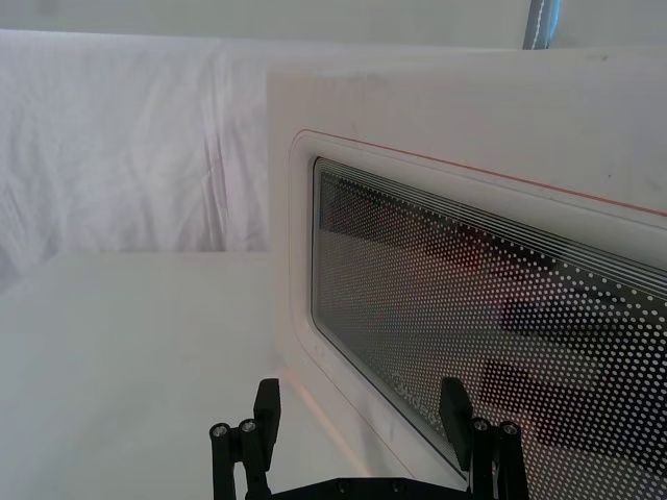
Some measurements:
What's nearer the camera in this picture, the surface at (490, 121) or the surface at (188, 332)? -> surface at (490, 121)
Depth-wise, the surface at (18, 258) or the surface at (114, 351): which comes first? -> surface at (114, 351)
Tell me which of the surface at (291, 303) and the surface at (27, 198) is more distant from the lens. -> surface at (27, 198)
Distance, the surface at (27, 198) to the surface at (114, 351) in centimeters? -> 38.2
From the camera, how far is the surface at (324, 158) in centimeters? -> 25.4
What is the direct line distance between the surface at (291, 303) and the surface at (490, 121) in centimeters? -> 23.2
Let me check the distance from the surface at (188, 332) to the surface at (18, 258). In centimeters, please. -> 41.9
